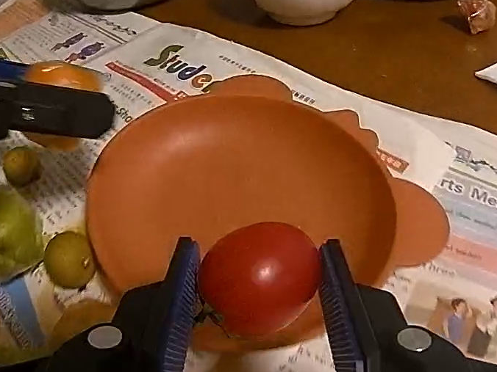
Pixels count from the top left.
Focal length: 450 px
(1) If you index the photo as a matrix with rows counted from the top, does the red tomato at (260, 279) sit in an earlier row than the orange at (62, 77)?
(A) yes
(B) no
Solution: (B) no
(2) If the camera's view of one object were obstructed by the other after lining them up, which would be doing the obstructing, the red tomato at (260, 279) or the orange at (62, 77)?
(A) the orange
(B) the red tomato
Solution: (B) the red tomato
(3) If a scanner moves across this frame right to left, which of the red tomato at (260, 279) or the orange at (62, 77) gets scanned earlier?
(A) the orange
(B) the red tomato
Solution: (B) the red tomato
